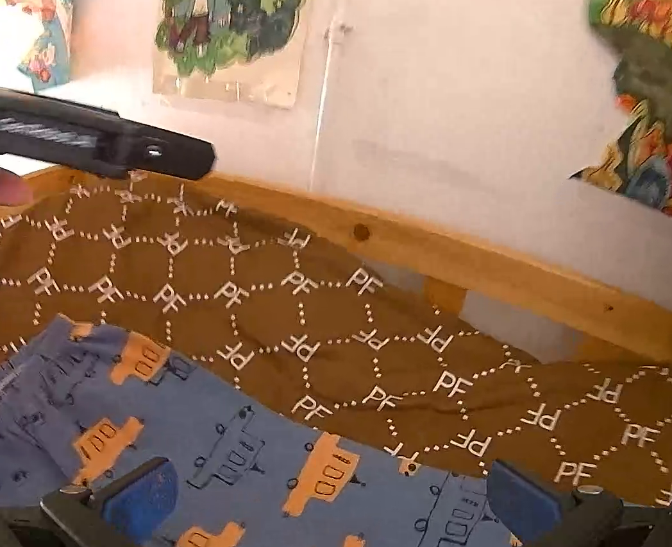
So which is further, pixel <273, 265> or pixel <203, 427>? -> pixel <273, 265>
what's the real distance pixel <453, 300> to pixel <208, 546>
(in millimetres) -> 390
Looking at this photo, would you say pixel <232, 165> is nearer to the camera than pixel <442, 223>? -> no
How far from the camera would you say pixel <188, 329> is in millimetres? -> 500
